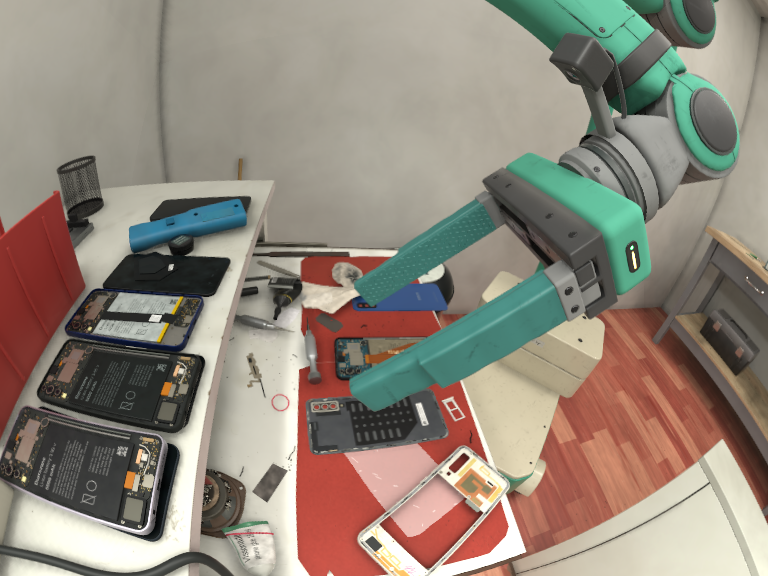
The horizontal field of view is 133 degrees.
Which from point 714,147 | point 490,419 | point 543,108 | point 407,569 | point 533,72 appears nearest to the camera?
point 714,147

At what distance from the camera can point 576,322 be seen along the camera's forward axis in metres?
0.966

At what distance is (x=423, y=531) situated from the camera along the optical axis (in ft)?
0.828

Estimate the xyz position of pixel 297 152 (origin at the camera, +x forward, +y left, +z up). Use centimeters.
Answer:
(101.4, 28.8, 45.1)

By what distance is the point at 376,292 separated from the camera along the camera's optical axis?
0.875ft

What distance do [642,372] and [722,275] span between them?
3.276 ft

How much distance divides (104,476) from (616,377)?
184.9 cm

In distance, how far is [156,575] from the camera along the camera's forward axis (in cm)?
10.4

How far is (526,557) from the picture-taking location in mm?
628

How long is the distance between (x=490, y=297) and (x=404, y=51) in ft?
2.742

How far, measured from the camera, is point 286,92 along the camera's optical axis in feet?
2.901

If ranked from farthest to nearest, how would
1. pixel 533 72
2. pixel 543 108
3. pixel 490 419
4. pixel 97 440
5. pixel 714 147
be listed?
1. pixel 543 108
2. pixel 533 72
3. pixel 490 419
4. pixel 97 440
5. pixel 714 147

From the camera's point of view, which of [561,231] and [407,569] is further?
[407,569]

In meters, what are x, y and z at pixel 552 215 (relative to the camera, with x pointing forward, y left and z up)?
(0.153, -0.087, 0.037)

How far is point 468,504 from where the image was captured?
0.272 m

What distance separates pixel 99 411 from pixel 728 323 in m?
2.402

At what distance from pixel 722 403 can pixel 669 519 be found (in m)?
1.925

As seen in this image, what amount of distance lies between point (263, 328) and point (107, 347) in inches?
8.90

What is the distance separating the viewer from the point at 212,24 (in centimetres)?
68.9

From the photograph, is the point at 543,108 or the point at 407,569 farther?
the point at 543,108

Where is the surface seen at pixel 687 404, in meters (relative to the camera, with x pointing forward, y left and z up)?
(1.204, -1.681, -0.645)

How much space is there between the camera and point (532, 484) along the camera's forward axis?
0.800 m

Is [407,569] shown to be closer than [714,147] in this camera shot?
No
